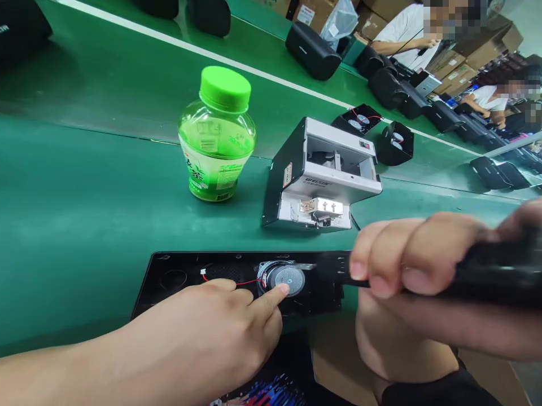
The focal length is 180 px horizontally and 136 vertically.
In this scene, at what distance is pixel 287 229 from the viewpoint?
0.931 ft

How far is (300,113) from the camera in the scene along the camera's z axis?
49.0cm

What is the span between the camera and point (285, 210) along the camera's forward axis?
0.238 meters

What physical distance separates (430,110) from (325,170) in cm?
121.3

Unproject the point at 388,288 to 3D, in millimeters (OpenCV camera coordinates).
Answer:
(65, 63, 88)

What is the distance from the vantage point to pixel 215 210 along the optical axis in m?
0.289

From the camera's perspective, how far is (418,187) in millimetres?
572

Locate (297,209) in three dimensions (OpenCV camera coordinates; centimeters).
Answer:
(3.8, 1.2, 24.6)

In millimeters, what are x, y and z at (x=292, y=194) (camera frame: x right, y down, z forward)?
(33, -16, 256)

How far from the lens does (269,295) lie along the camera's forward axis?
186mm

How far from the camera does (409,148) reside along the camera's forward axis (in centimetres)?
51.7

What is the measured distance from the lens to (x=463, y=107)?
124.2cm

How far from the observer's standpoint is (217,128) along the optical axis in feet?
0.648

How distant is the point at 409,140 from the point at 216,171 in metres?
0.679
